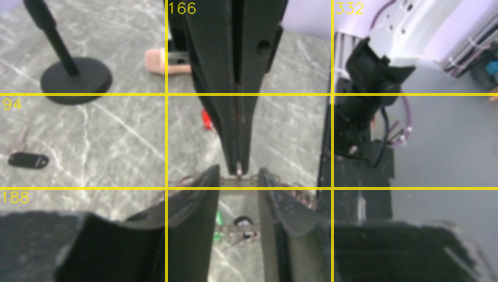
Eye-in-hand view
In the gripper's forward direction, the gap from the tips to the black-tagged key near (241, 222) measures 5.3 cm.
